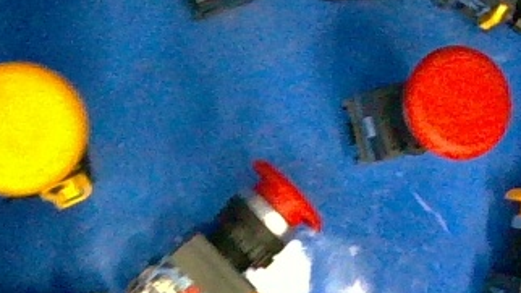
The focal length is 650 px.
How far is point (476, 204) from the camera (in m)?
0.284
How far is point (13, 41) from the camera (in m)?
0.251
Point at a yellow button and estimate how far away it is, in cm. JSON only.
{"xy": [16, 117], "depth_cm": 18.5}
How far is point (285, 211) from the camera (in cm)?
23.9
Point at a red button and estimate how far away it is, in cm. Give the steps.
Position in the image: (455, 93)
Opposite edges: (457, 46), (457, 159)
Size in pixels = 159 - 46 = 113 px
Physical size ≈ 3.9 cm
Depth = focal length * physical size / size in pixels = 650 * 3.9 / 113 = 22.4 cm
